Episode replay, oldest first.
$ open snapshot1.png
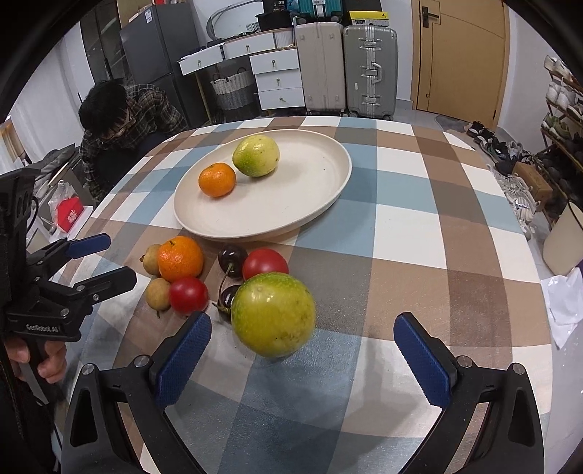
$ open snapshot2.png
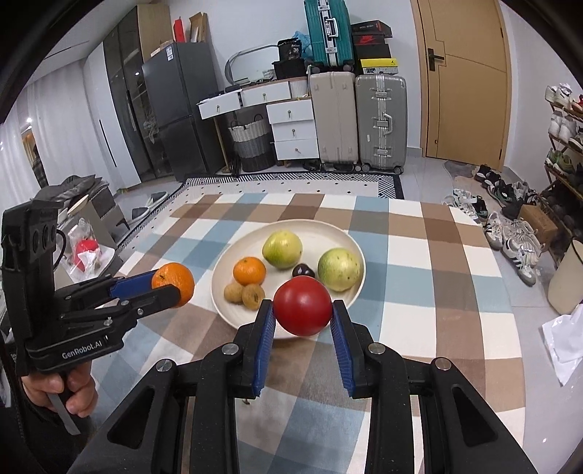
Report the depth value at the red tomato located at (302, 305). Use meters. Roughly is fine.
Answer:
0.11 m.
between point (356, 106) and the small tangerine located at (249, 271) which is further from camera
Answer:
Point (356, 106).
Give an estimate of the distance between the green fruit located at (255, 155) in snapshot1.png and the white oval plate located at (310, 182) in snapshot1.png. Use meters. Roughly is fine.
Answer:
0.07 m.
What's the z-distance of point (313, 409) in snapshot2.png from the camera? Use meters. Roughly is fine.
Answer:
0.18 m.
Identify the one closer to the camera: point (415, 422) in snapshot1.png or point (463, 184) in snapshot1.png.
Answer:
Point (415, 422) in snapshot1.png.
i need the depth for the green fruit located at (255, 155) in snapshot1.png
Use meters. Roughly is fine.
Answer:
0.24 m.
